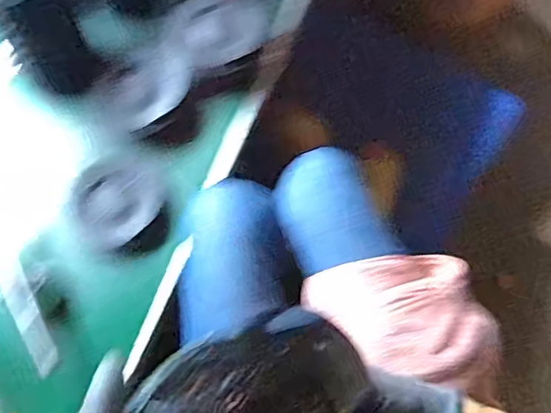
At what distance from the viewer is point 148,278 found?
0.666m

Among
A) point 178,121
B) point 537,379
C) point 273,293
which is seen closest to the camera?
point 273,293

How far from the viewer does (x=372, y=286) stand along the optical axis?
549 mm

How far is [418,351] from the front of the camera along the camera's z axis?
52.2cm

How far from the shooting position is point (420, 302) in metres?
0.534

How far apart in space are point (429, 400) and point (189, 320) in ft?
0.920

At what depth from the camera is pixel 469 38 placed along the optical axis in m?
1.559

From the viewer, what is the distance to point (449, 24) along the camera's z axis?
155.9 cm

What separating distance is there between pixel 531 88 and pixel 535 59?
8.1 centimetres

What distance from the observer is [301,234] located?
0.616 meters

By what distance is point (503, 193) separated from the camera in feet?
4.966

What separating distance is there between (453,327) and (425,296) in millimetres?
41

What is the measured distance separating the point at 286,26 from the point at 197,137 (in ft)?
0.687

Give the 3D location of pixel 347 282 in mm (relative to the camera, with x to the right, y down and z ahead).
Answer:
(76, 80, 559)

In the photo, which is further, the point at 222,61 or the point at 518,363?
the point at 518,363

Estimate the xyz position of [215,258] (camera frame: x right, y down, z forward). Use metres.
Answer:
(-0.071, 0.062, 0.623)

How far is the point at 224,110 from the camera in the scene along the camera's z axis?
2.298ft

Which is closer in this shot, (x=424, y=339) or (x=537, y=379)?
(x=424, y=339)

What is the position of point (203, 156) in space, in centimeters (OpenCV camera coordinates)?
(-9.5, -6.6, 69.5)

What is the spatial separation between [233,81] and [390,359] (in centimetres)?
40.4

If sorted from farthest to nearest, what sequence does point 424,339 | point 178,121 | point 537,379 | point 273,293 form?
point 537,379 → point 178,121 → point 273,293 → point 424,339

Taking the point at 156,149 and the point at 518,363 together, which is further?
the point at 518,363

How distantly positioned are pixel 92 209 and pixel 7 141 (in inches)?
10.15
